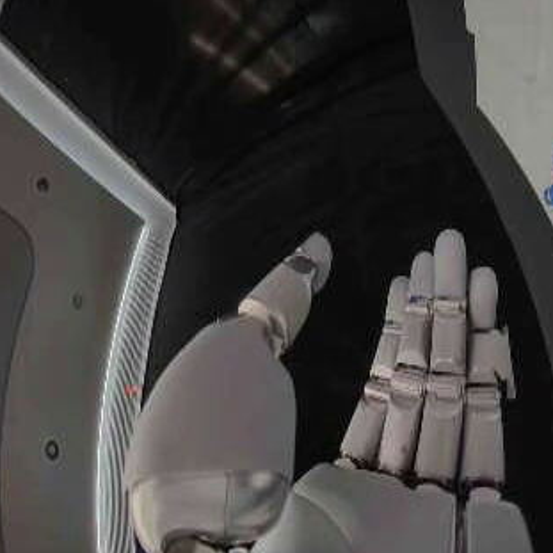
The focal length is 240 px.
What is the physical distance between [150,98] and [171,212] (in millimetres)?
681

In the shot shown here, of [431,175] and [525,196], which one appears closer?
[525,196]

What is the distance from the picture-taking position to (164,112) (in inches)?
50.88

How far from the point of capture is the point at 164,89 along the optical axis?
1188 mm

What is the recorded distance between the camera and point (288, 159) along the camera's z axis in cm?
115.5

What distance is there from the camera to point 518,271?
0.42 meters

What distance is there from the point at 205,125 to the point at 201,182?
349 millimetres

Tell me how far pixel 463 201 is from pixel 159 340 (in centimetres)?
153.6

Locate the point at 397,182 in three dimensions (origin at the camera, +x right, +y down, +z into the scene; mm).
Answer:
(402, -276, 748)

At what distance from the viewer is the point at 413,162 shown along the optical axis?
73.8cm

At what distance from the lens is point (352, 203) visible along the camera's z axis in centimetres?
82.7

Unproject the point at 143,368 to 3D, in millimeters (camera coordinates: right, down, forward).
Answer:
(-814, 402, 1303)

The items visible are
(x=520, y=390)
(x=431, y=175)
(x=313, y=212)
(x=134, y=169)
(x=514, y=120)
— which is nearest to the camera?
(x=514, y=120)

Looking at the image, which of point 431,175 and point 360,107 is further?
point 360,107

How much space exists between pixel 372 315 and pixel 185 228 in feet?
4.37

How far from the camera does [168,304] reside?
1392mm

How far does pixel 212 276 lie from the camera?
1184 millimetres

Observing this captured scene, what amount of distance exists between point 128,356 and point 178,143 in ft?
3.48

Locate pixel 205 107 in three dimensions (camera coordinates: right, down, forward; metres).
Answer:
(-0.424, -0.765, 1.263)

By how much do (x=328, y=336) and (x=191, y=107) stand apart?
1266 mm

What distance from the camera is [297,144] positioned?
116.0 centimetres

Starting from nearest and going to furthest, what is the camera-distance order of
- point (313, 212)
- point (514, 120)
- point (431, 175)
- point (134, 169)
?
point (514, 120) → point (431, 175) → point (313, 212) → point (134, 169)

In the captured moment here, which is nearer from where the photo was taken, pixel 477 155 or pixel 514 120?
pixel 514 120
